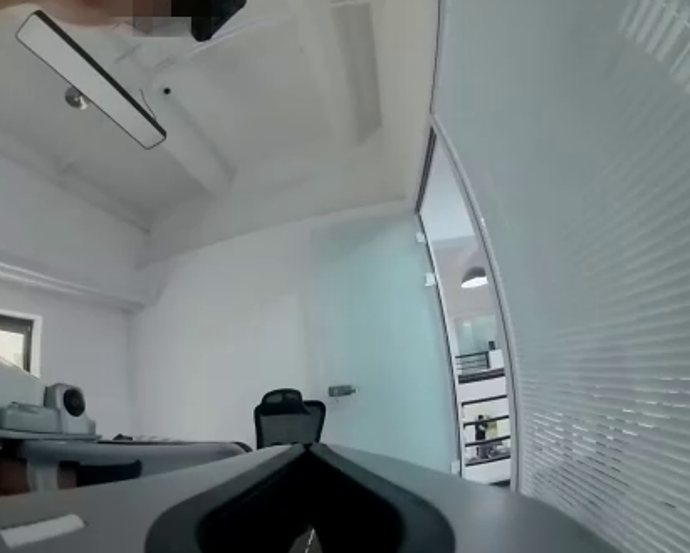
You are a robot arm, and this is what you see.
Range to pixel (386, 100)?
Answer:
about 207 cm
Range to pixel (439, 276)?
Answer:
about 203 cm
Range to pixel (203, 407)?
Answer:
about 187 cm
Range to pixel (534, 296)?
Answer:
about 73 cm
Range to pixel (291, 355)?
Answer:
about 194 cm
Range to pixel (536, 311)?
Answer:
about 72 cm
